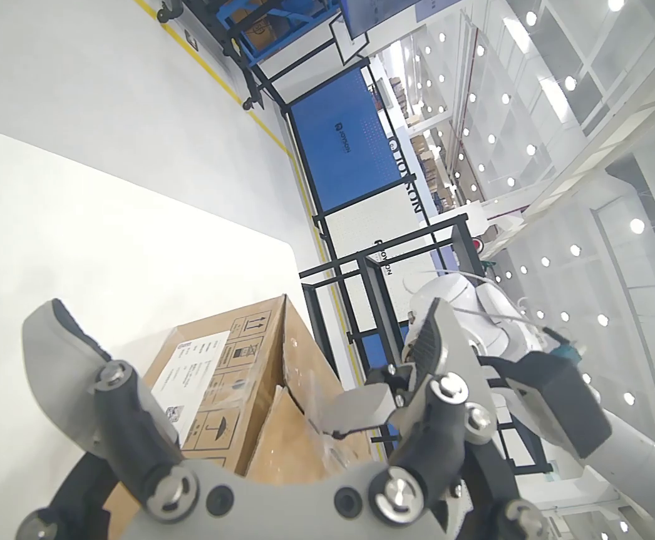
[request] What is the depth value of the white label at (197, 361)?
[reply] Looks like 28.2 cm.
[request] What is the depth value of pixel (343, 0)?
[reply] Looks like 216.4 cm.
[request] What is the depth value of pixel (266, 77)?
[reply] Looks like 312.0 cm.
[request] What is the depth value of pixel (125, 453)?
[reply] Looks like 5.8 cm.
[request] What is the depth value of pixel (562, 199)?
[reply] Looks like 445.6 cm.
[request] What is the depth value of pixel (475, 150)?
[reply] Looks like 490.8 cm.
